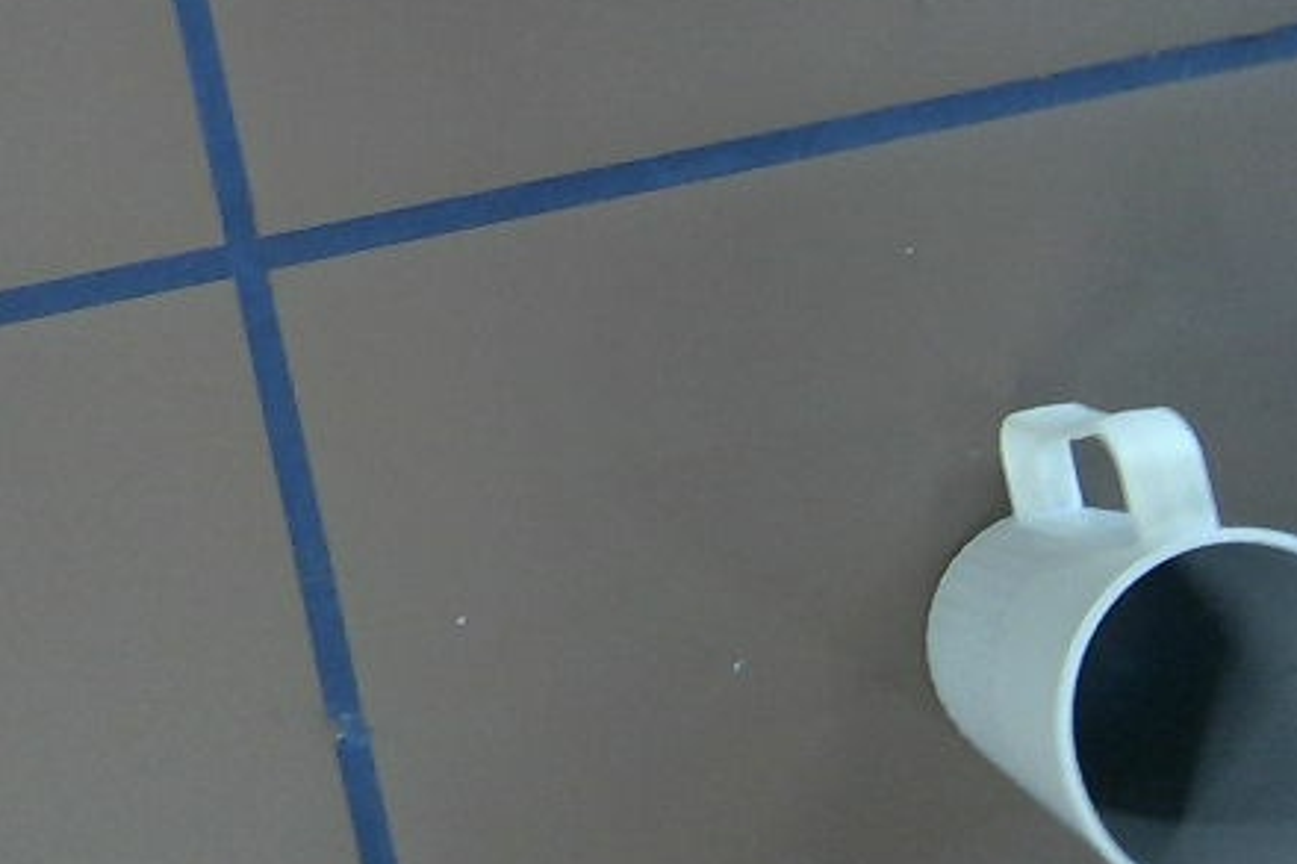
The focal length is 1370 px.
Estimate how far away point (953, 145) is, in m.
0.39
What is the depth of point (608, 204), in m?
0.39
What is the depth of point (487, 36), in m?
0.39
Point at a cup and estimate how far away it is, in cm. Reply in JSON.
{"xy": [1195, 685], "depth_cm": 37.0}
